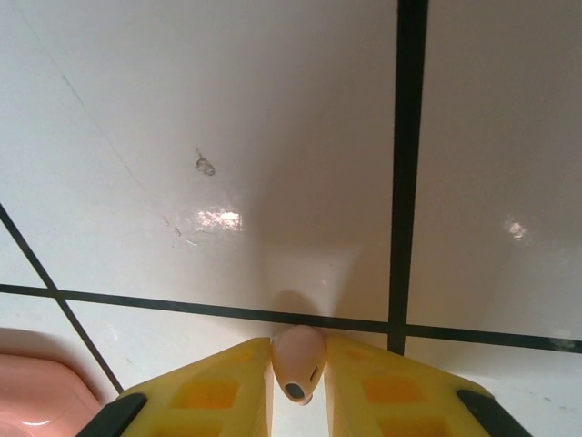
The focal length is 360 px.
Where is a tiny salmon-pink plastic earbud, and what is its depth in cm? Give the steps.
Location: (297, 350)
Edges: (298, 325), (298, 403)
Apparent size = 403 - 325 = 78 px
Physical size: about 1.8 cm
Depth = focal length * physical size / apparent size = 360 * 1.8 / 78 = 8.3 cm
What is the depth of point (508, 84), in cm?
4.9
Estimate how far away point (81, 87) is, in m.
0.066
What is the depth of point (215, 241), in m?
0.080
